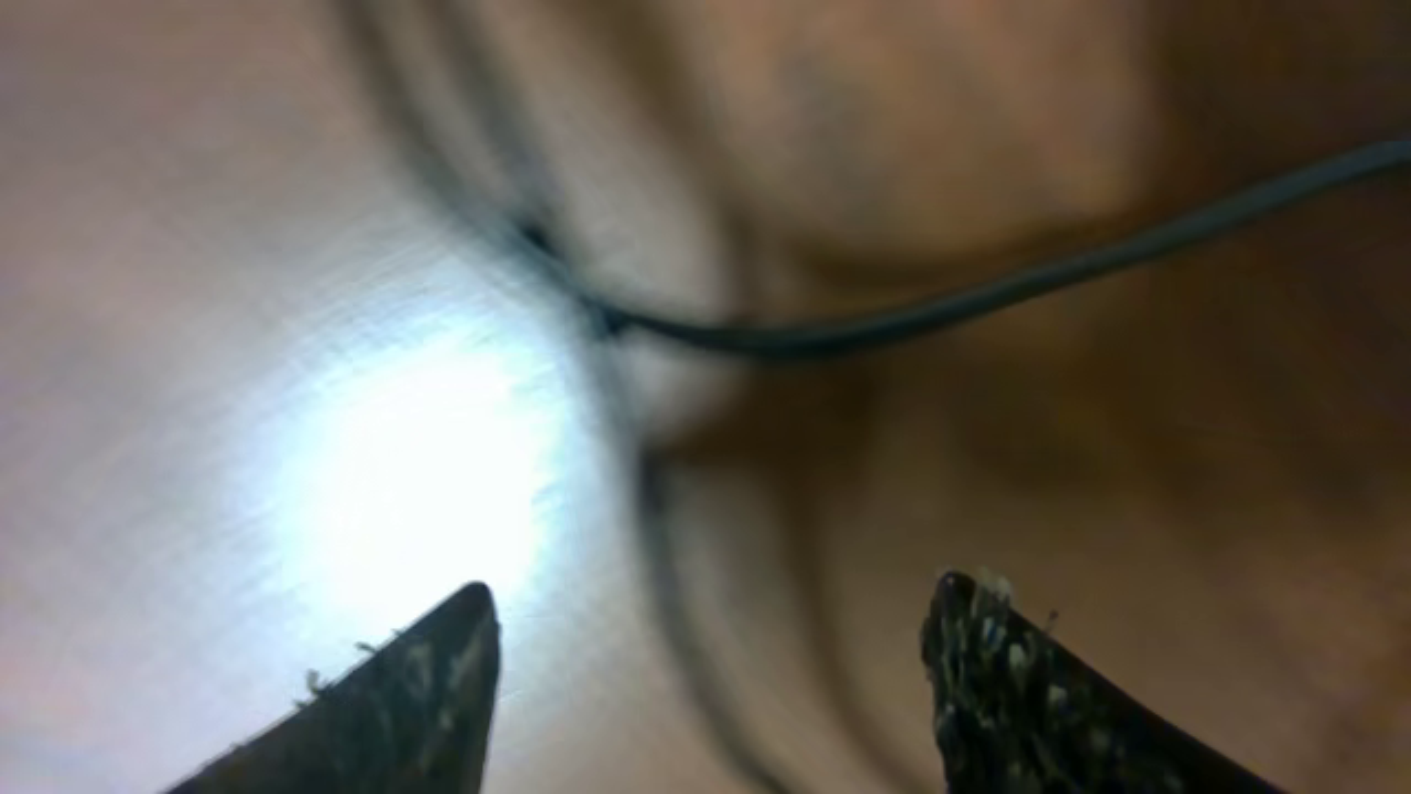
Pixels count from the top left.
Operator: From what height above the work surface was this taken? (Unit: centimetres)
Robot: 12
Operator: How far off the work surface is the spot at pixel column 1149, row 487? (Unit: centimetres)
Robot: 0
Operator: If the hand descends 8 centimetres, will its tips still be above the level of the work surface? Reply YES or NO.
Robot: NO
